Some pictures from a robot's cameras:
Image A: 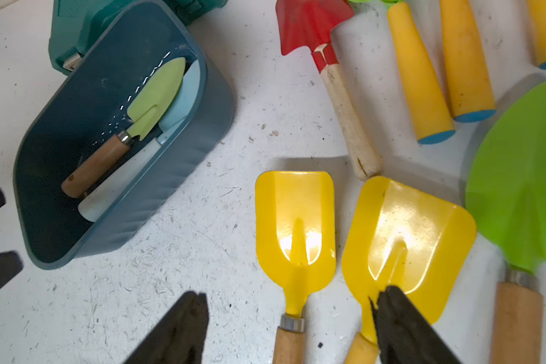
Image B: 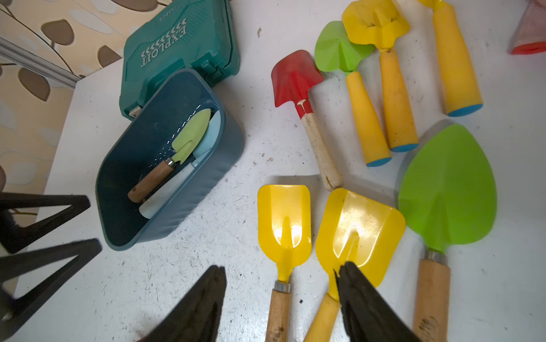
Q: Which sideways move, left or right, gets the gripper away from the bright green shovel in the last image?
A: left
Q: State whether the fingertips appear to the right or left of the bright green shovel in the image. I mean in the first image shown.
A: left
